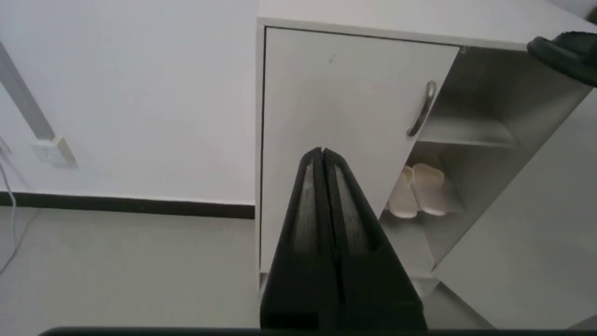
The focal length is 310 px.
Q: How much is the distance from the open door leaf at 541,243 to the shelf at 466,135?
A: 9.4in
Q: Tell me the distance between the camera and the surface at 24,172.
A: 33.9in
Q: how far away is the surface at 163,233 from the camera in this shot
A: 36.6in
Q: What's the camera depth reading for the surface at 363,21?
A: 13.3in
